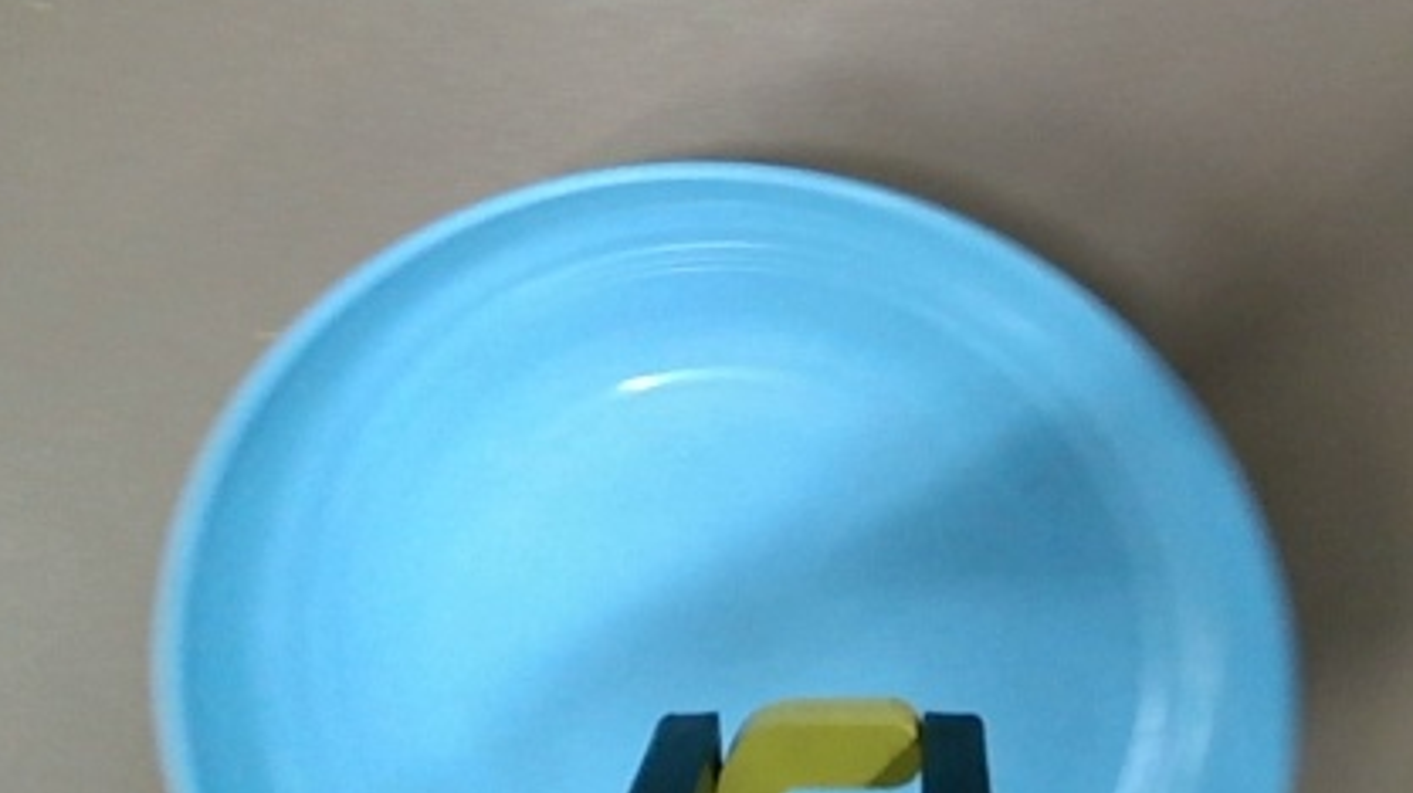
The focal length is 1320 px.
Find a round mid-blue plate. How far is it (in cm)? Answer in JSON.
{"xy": [642, 445], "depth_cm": 23.9}
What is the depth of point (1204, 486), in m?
0.22
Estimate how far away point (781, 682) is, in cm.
24.7
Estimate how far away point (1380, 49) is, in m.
0.23
